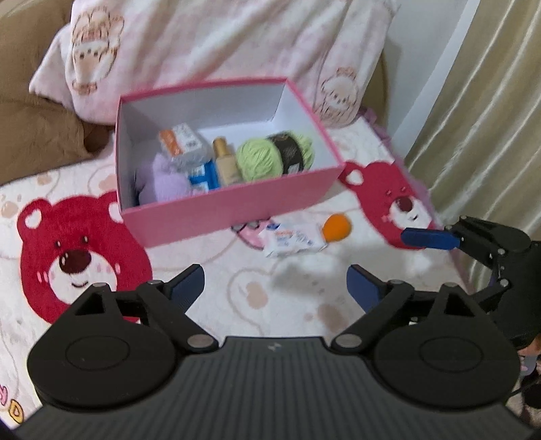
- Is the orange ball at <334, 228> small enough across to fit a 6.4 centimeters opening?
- yes
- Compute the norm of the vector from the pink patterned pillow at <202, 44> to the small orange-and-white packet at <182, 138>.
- 16.2 centimeters
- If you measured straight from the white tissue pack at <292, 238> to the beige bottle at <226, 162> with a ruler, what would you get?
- 14.9 centimeters
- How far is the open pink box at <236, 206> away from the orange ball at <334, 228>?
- 15.2 centimeters
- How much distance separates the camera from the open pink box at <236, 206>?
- 30.7 centimeters
